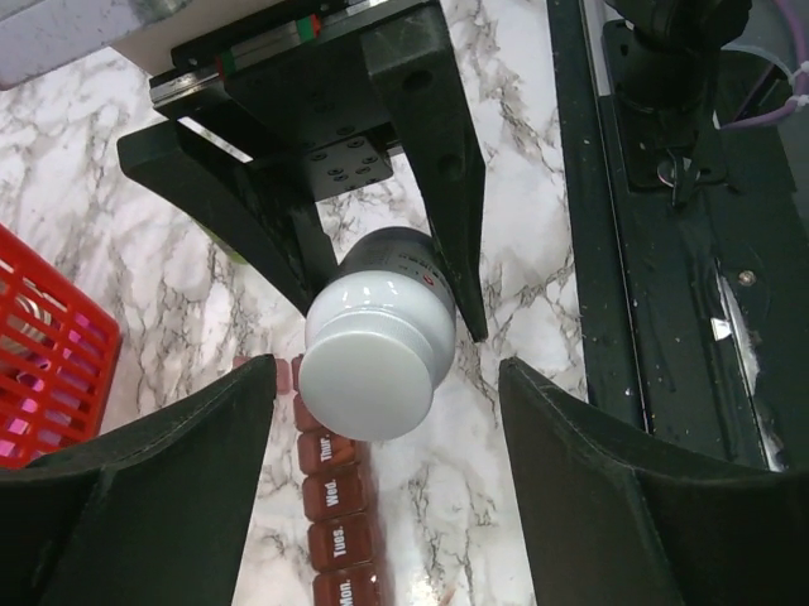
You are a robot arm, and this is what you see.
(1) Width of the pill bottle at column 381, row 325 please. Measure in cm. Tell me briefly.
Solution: roughly 4.8 centimeters
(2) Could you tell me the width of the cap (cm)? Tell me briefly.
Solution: That'd be about 3.8 centimeters.
